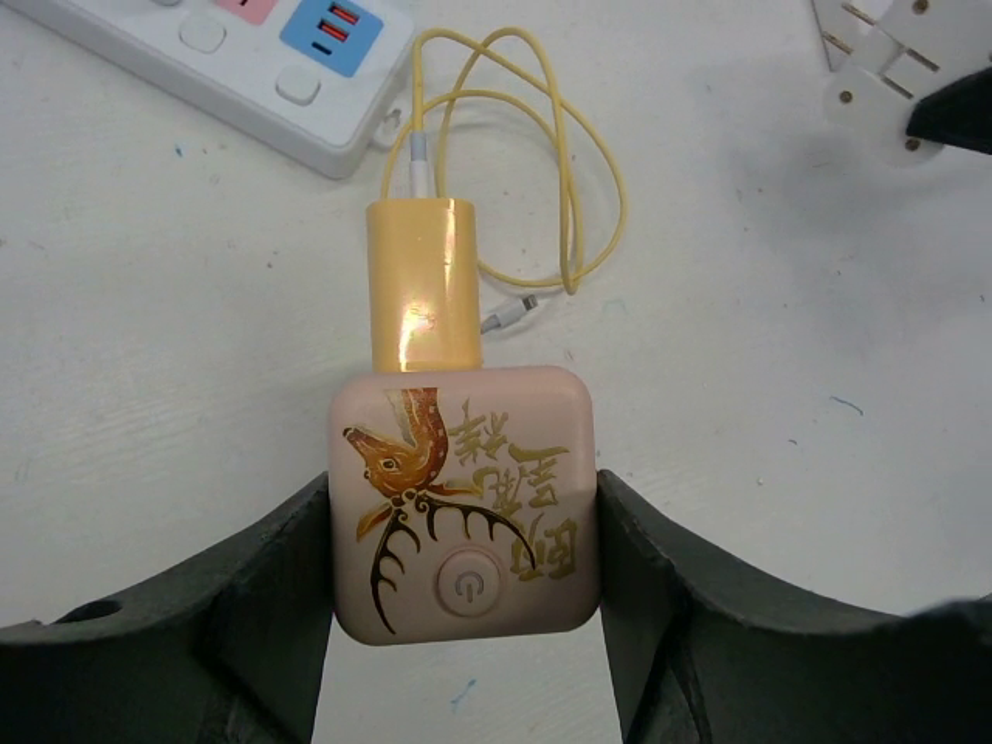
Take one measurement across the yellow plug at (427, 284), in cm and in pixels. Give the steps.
Physical size ≈ 2.5 cm
Opposite edges: (369, 287), (477, 282)
Size in pixels = √((477 - 369)² + (287 - 282)²) = 108 px
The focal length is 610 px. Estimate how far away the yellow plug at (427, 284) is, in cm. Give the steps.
Depth = focal length · physical size / size in pixels = 610 · 2.5 / 108 = 14.1 cm
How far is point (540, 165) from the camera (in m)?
0.311
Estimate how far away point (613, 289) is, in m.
0.312
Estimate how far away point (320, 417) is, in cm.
26.4
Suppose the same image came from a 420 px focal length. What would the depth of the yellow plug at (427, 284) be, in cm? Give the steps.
Depth = focal length · physical size / size in pixels = 420 · 2.5 / 108 = 9.7 cm
